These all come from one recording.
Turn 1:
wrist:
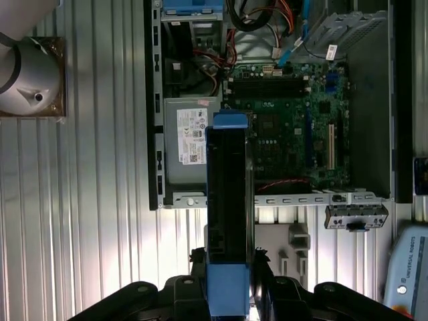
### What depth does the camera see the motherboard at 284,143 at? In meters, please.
0.509

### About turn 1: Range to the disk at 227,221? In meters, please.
0.133

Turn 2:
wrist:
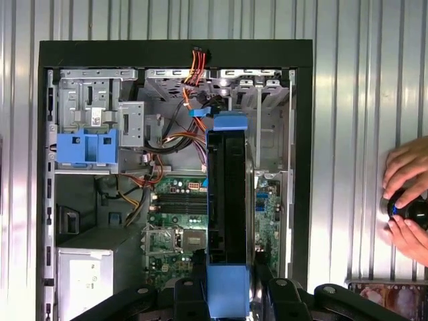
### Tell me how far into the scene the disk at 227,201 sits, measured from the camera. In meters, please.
0.133

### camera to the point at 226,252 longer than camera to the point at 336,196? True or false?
false

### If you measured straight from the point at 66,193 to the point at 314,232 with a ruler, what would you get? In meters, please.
0.435

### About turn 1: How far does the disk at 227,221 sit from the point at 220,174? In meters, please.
0.024

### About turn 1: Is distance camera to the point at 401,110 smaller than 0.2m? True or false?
false

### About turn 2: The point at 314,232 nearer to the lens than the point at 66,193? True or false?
false

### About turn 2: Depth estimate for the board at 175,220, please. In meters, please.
0.496

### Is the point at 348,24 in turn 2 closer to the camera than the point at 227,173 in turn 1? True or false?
false

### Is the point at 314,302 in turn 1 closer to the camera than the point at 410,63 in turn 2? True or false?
true

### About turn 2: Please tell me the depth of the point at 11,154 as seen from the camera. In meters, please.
0.529

